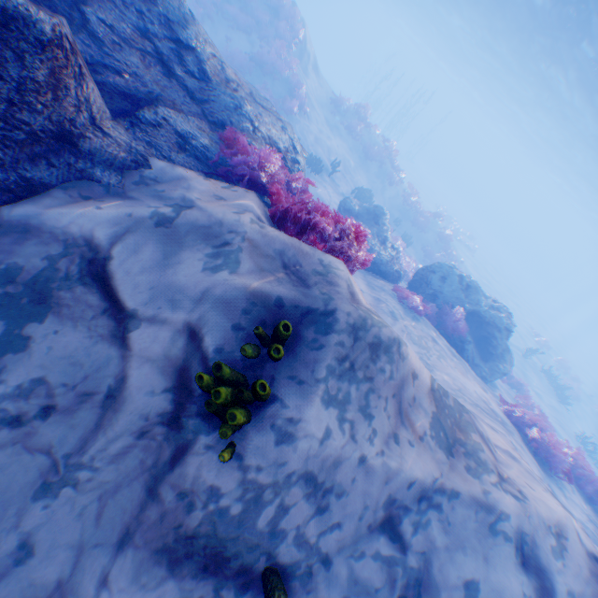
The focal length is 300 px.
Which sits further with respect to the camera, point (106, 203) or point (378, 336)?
point (106, 203)

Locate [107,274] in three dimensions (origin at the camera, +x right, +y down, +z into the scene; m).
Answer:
(-2.01, -0.26, 3.15)

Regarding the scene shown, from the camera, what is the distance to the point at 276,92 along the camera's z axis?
17609 mm

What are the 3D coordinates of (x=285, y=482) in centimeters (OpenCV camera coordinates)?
(-13, 171, 279)

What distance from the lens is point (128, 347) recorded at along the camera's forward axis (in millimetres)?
2930

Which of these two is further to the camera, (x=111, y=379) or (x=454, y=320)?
(x=454, y=320)

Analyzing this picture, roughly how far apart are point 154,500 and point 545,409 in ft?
73.1

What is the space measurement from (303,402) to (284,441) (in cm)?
39

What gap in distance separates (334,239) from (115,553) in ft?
13.2

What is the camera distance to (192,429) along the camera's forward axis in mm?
2781

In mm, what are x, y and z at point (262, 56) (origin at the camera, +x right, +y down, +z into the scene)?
(-2081, -13672, 16859)

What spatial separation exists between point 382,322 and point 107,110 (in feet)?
14.8

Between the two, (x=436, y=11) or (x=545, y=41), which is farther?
(x=436, y=11)

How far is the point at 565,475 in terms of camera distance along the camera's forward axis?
8.46m

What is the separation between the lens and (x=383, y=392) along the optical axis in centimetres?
328

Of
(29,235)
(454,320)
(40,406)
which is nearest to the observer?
(40,406)

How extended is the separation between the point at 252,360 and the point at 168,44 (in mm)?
5785

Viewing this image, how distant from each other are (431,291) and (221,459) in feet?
38.0

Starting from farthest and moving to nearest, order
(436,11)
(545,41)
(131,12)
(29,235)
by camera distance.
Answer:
(436,11) → (545,41) → (131,12) → (29,235)

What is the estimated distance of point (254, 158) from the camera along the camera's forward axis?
499 cm

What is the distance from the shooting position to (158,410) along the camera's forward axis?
2.81 metres

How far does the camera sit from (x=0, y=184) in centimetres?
339

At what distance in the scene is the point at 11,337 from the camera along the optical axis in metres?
2.93
